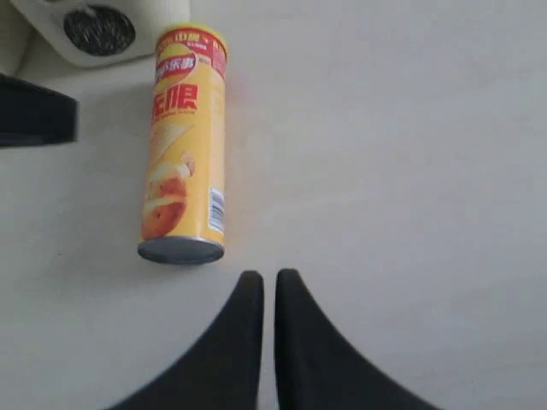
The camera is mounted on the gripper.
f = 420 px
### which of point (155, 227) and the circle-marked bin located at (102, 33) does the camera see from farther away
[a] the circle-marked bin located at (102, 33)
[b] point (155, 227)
a

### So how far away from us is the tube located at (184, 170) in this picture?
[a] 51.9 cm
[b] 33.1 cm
b

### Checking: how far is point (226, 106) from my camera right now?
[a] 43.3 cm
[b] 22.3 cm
a

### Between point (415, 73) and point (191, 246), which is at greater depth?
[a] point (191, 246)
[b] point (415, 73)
b

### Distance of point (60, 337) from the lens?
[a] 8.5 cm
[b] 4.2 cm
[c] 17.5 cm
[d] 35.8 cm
d

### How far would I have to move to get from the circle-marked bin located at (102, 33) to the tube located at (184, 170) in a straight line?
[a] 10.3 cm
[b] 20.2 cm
b

